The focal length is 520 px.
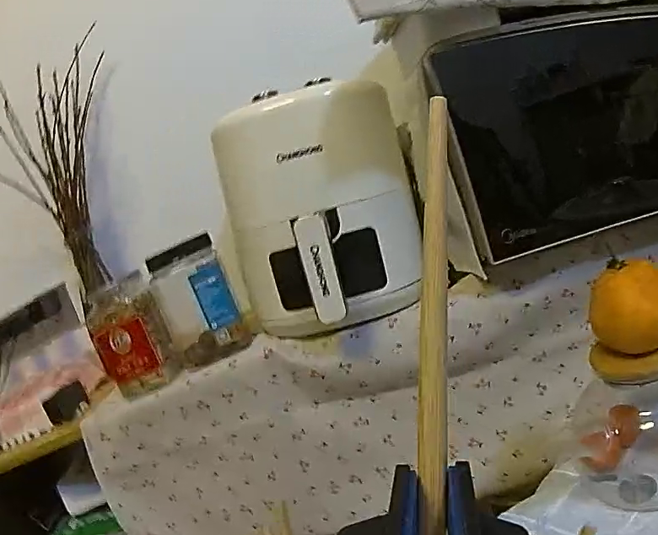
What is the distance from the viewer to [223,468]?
0.628 m

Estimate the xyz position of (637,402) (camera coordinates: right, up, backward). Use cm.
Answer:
(24.1, -10.1, -34.7)

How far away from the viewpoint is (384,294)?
0.612 metres

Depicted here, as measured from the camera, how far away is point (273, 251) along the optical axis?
613 mm

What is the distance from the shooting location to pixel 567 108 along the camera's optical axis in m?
0.507

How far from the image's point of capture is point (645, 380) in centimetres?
33.2

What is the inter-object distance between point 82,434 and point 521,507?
1.861 ft

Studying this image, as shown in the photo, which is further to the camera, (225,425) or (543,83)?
(225,425)

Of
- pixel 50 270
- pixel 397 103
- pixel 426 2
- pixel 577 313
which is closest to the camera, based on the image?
pixel 426 2

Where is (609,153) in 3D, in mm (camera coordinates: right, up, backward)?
(304, 139, -513)

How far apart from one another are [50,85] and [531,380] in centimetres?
94.3

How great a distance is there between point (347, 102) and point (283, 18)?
1.130 feet

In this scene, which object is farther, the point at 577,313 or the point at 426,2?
the point at 577,313

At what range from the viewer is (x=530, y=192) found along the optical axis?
52.7 centimetres

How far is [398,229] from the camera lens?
0.624 m

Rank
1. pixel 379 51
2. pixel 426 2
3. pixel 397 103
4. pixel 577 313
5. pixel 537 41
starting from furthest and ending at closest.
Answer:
1. pixel 379 51
2. pixel 397 103
3. pixel 577 313
4. pixel 537 41
5. pixel 426 2

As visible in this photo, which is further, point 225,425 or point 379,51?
point 379,51

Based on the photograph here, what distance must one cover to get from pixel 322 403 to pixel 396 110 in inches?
15.33

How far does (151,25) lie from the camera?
0.821m

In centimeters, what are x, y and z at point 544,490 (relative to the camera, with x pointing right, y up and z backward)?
(19.4, -20.3, -41.4)

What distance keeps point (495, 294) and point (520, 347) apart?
0.245ft

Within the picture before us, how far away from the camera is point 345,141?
1.943 ft
